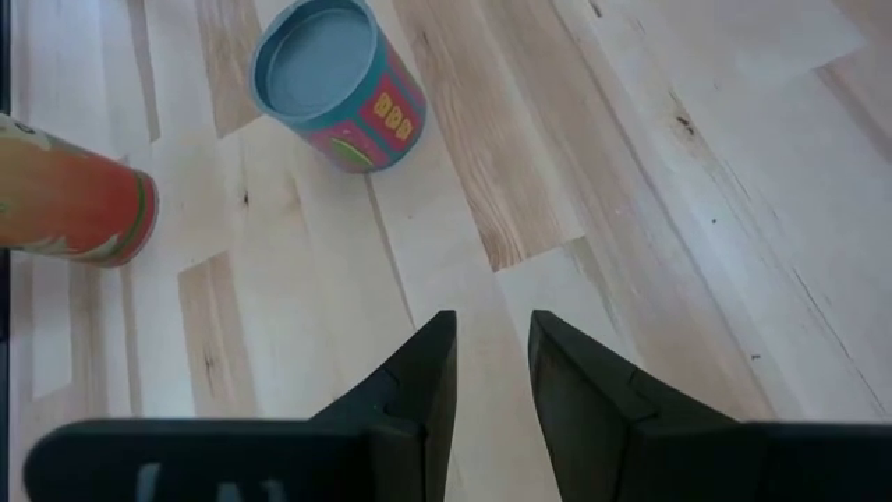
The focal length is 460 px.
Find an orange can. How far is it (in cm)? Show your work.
Position in the image: (77, 202)
Edges: (60, 257), (82, 148)
Size in pixels = √((82 − 60)² + (257 − 148)²) = 111 px
True size ≈ 6.2 cm
Distance = focal length × true size / size in pixels = 460 × 6.2 / 111 = 25.7 cm
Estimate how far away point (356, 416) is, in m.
0.061
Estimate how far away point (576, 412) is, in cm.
7.6
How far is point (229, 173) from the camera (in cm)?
27.2
